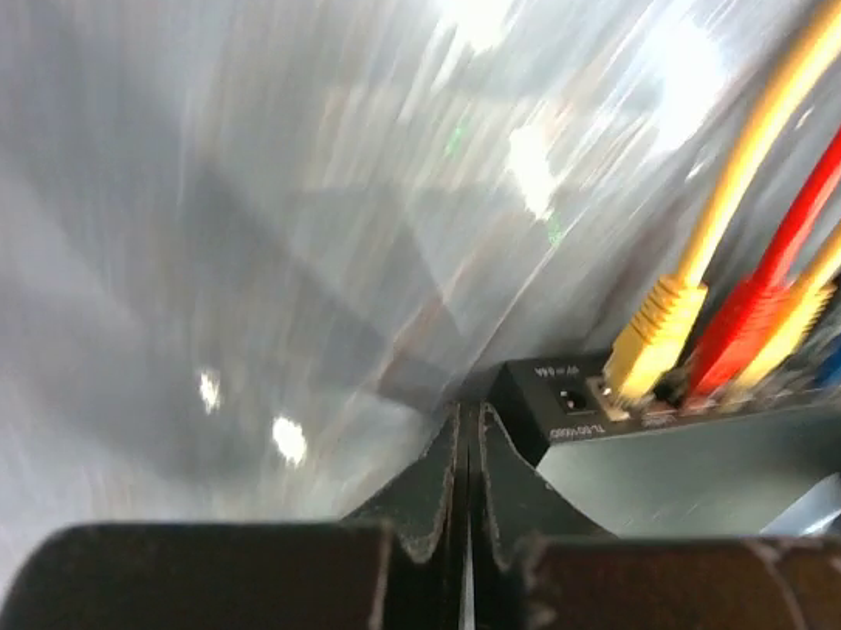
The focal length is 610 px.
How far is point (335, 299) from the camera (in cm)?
11.0
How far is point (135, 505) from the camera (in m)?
0.12
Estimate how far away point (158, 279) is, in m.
0.09
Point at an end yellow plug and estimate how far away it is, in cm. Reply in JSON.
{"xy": [648, 347], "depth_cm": 14.3}
